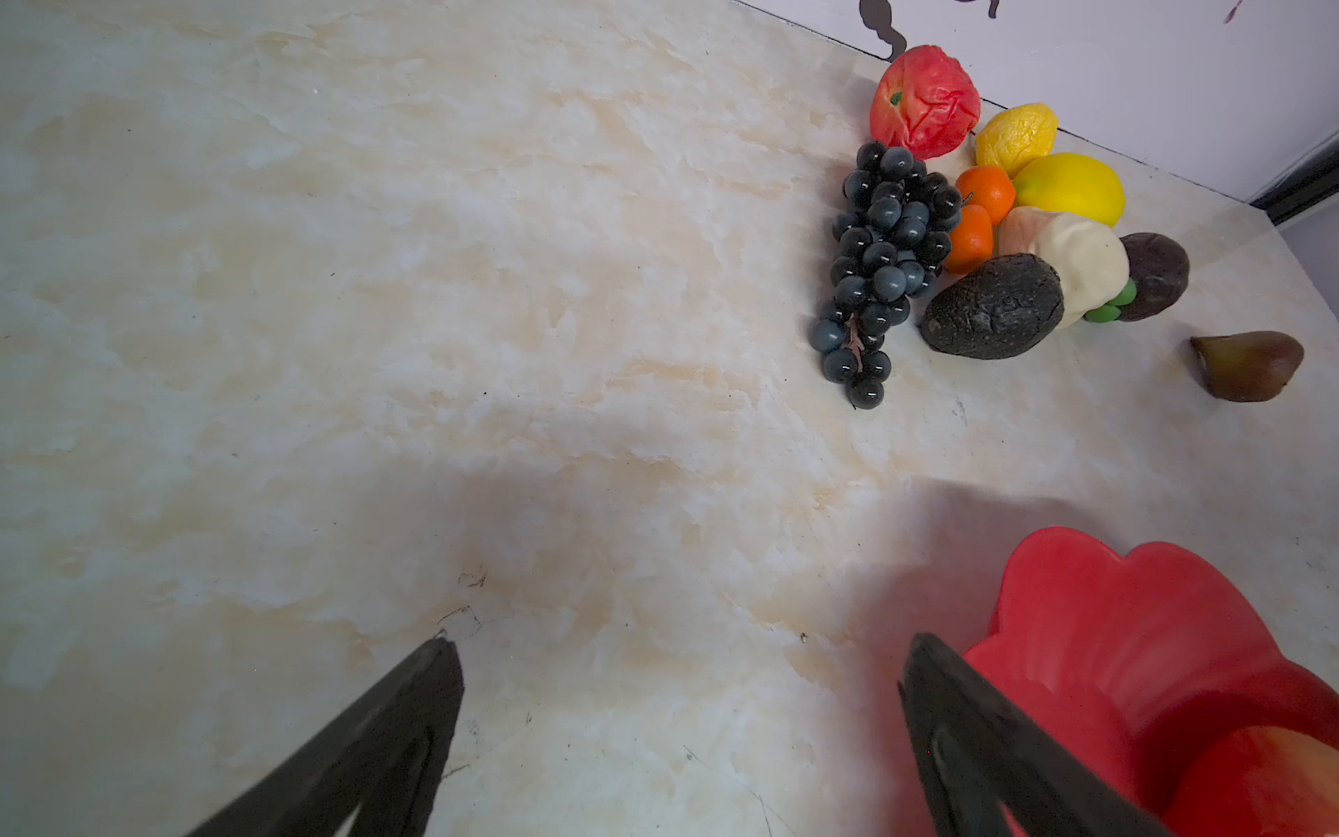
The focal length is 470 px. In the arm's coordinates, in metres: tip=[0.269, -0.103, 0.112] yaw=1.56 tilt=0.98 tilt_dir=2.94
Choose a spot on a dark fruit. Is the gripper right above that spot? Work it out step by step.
Dark fruit: at (867, 388)
Where the gripper would land: (604, 665)
Gap right in the image ≈ 0.133 m
Gap up in the image ≈ 0.126 m
Image right, in the arm's axes = (cos(yaw), sin(yaw)) = (cos(1.56), sin(1.56)) = (0.011, 1.000)
Image up, in the arm's axes = (-sin(yaw), cos(yaw)) = (-1.000, 0.011)
Move = gap right × image right + gap up × image up = 0.133 × (0.011, 1.000) + 0.126 × (-1.000, 0.011) = (-0.125, 0.134) m
Target = tip + move = (0.269, -0.103) + (-0.125, 0.134) = (0.144, 0.031) m
Length of the move = √((-0.125)² + 0.134²) = 0.183 m
Lined up (within 0.02 m)? 0.183 ≥ 0.02, so no
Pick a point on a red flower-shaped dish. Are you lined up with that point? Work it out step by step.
Red flower-shaped dish: at (1127, 649)
Where the gripper would land: (604, 665)
Gap right in the image ≈ 0.257 m
Gap up in the image ≈ 0.006 m
Image right, in the arm's axes = (cos(yaw), sin(yaw)) = (cos(1.56), sin(1.56)) = (0.011, 1.000)
Image up, in the arm's axes = (-sin(yaw), cos(yaw)) = (-1.000, 0.011)
Move = gap right × image right + gap up × image up = 0.257 × (0.011, 1.000) + 0.006 × (-1.000, 0.011) = (-0.003, 0.257) m
Target = tip + move = (0.269, -0.103) + (-0.003, 0.257) = (0.266, 0.154) m
Length of the move = √((-0.003)² + 0.257²) = 0.257 m
Lined up (within 0.02 m)? 0.257 ≥ 0.02, so no
